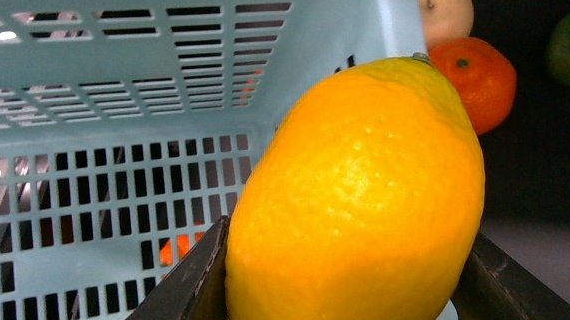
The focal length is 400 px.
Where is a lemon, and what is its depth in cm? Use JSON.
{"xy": [358, 217], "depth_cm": 7.0}
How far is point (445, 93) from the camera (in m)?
0.085
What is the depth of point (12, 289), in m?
0.284
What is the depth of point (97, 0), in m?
0.148
